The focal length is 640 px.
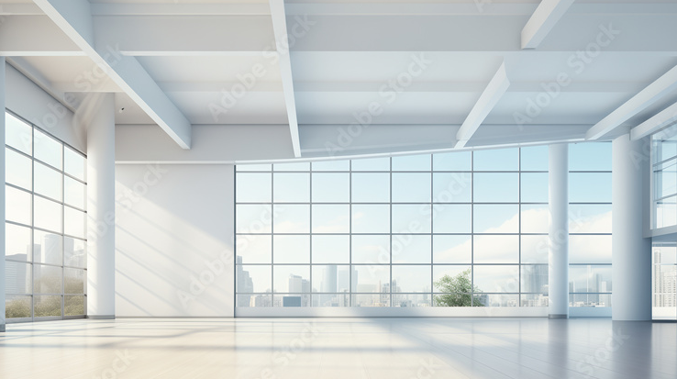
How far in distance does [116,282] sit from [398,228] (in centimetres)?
1374

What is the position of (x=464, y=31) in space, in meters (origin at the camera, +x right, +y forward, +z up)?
(2.61, 13.48, 3.27)

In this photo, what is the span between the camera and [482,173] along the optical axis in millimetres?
34620

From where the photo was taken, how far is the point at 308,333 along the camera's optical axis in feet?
45.5

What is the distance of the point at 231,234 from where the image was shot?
2494cm

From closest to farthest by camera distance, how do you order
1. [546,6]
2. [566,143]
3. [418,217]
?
[546,6]
[566,143]
[418,217]

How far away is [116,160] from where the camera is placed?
24475 millimetres

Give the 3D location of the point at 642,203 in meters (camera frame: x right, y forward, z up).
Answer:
(10.37, 22.26, -0.48)

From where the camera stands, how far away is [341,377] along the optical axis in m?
6.01

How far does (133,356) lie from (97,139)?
14.9 m

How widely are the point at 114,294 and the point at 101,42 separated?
10683mm

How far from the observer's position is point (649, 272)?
877 inches

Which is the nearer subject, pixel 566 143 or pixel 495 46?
pixel 495 46

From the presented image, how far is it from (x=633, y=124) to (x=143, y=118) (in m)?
17.4

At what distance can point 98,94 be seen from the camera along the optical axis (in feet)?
70.4

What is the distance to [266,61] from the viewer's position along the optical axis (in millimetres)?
16843

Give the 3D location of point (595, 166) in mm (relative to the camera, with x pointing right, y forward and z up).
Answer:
(13403, 33965, 1185)

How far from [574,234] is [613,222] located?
11446 mm

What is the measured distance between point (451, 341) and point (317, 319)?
1287cm

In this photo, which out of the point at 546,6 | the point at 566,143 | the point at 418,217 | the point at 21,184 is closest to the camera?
the point at 546,6

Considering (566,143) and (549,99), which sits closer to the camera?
(549,99)

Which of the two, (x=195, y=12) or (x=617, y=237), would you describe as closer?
(x=195, y=12)

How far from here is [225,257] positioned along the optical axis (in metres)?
24.8
